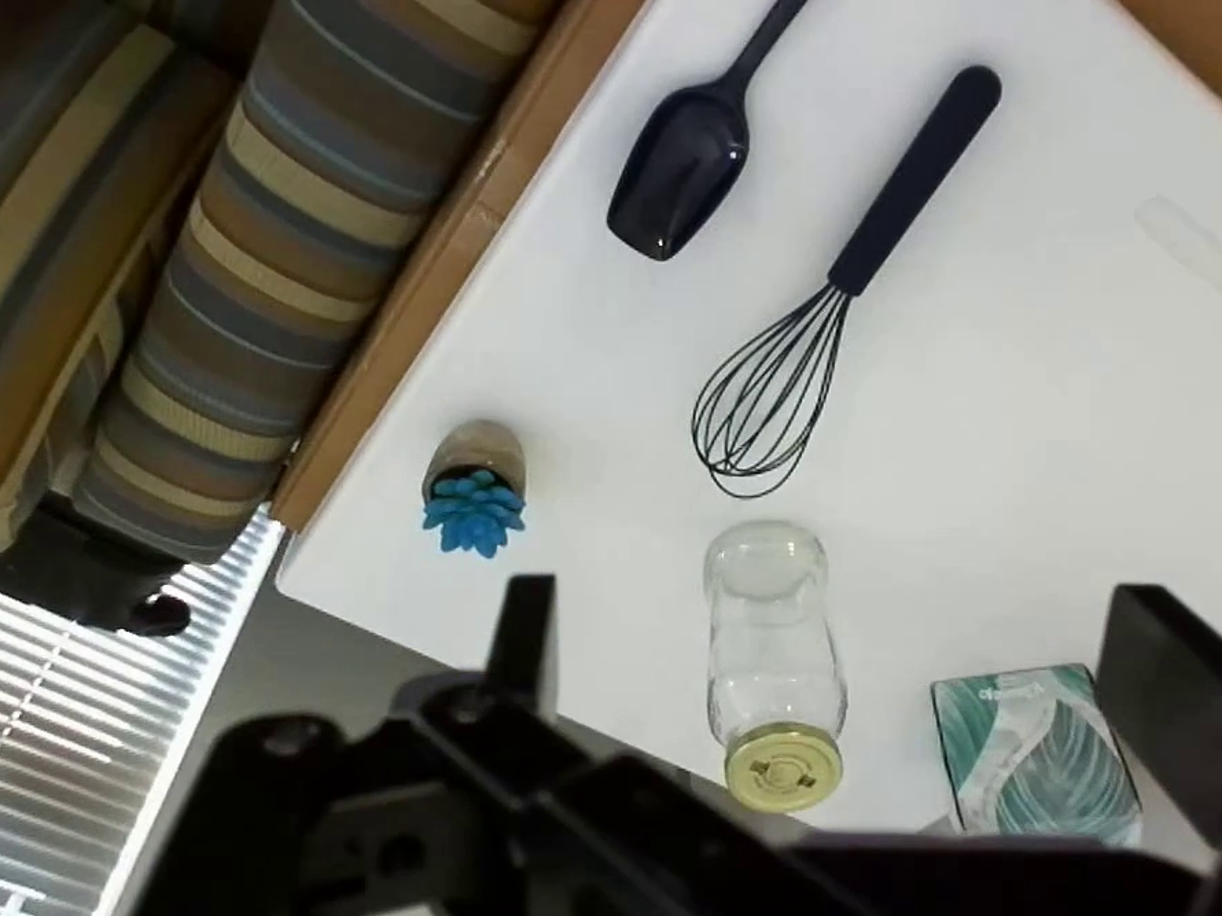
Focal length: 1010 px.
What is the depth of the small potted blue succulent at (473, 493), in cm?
61.1
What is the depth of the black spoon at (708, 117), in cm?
48.8
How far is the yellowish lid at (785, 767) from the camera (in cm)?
56.1
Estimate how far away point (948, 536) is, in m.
0.693
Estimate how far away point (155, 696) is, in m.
1.103
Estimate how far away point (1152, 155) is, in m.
0.516
